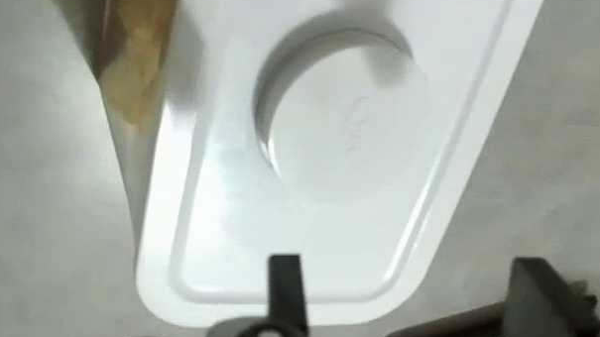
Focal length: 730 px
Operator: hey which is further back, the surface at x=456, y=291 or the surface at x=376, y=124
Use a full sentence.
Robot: In this photo, of the surface at x=456, y=291 and the surface at x=376, y=124, the more distant one is the surface at x=456, y=291.
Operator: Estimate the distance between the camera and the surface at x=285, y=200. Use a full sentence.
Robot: The picture puts the surface at x=285, y=200 at a depth of 22.4 cm.
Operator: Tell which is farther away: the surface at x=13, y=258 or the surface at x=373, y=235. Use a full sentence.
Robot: In terms of distance to the camera, between the surface at x=13, y=258 and the surface at x=373, y=235 the larger belongs to the surface at x=13, y=258.
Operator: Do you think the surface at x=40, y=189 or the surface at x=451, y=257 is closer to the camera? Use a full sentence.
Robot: Out of the surface at x=40, y=189 and the surface at x=451, y=257, closest to the camera is the surface at x=40, y=189.
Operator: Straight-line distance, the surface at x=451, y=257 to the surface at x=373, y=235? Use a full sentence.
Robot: distance from the surface at x=451, y=257 to the surface at x=373, y=235 is roughly 27.4 cm
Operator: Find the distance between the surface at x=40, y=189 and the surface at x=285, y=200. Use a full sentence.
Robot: distance from the surface at x=40, y=189 to the surface at x=285, y=200 is roughly 19.6 cm
